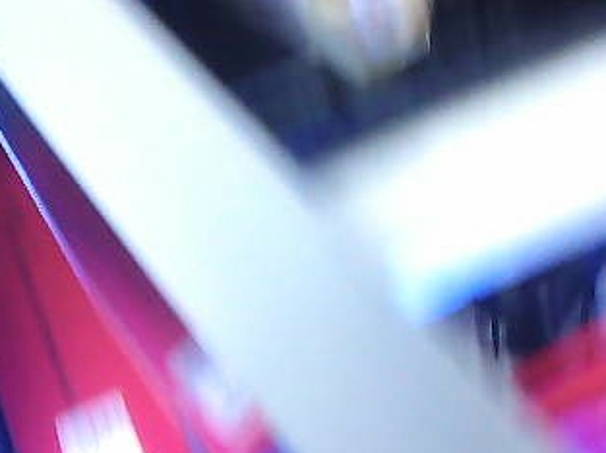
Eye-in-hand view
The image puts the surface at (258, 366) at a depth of 15.4 centimetres.
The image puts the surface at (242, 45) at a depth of 51.3 centimetres.
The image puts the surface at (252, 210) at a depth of 17.5 centimetres.
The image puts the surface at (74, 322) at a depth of 64.5 centimetres.
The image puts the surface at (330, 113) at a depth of 48.6 centimetres.
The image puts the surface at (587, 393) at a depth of 63.1 centimetres.
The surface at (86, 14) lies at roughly 21.3 centimetres from the camera.
